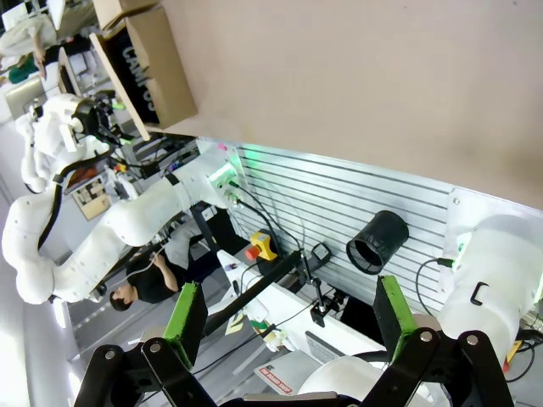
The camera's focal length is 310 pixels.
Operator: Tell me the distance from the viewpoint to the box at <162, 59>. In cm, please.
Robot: Approximately 49.0 cm.
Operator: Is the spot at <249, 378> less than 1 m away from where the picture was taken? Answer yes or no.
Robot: No.
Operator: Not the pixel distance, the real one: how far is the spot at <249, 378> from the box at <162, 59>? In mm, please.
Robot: Approximately 2887 mm.
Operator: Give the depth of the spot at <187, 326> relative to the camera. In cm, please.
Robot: Approximately 10.7 cm.
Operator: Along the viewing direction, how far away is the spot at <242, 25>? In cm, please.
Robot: Approximately 37.2 cm.
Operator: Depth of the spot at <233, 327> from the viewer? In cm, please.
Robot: Approximately 129.9 cm.
